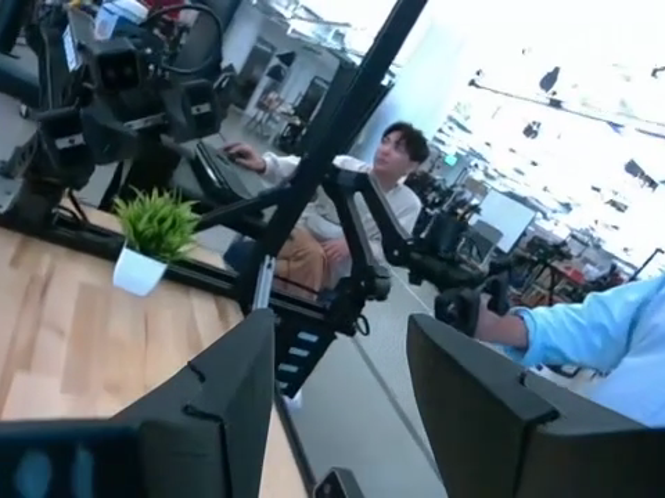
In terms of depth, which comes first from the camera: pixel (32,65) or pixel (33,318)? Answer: pixel (33,318)
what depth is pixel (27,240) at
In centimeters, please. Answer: 63.6 centimetres
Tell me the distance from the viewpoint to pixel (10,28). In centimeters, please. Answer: 66.9 centimetres
